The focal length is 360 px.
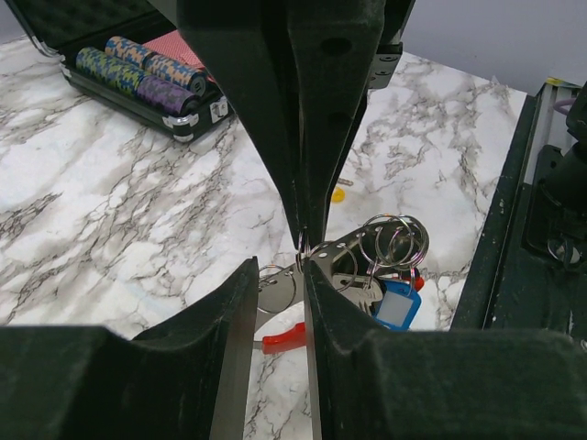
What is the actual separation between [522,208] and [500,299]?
133 mm

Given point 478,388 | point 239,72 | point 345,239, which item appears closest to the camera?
point 478,388

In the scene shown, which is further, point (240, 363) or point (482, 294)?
point (482, 294)

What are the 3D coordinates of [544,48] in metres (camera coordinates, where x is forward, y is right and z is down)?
(0.571, 0.399, -0.283)

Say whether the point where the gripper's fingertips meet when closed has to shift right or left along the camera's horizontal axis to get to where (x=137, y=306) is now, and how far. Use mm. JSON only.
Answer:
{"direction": "left", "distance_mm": 121}

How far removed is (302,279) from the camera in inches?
6.64

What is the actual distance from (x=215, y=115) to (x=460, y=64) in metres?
0.48

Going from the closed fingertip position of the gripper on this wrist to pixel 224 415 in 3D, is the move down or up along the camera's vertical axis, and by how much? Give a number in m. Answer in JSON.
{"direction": "down", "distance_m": 0.024}

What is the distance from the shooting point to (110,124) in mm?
427

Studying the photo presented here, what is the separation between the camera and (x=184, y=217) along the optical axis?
34.8 cm

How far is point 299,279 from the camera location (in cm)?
16.9

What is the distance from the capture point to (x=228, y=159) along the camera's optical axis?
1.333 feet

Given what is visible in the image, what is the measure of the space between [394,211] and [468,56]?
427mm

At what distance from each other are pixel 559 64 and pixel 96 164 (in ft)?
2.29

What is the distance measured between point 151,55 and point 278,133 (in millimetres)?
413

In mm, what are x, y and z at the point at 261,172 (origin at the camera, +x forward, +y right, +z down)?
(398, -38, -57)

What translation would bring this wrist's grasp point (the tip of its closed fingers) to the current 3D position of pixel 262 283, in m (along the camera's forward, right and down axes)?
(0.020, -0.009, 0.009)

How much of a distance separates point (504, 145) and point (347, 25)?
1.577ft

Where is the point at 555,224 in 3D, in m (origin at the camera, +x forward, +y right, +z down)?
(0.378, 0.276, 0.000)

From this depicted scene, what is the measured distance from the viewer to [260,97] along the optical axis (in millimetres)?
108

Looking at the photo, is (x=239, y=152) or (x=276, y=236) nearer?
(x=276, y=236)

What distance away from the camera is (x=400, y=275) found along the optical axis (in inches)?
6.67

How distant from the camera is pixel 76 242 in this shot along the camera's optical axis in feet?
1.04

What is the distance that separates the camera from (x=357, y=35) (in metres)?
0.08

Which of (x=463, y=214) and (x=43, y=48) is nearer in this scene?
(x=463, y=214)

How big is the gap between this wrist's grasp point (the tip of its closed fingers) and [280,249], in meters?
0.18

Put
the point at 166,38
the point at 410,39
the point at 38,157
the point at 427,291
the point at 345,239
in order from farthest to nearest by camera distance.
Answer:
the point at 410,39, the point at 166,38, the point at 38,157, the point at 427,291, the point at 345,239
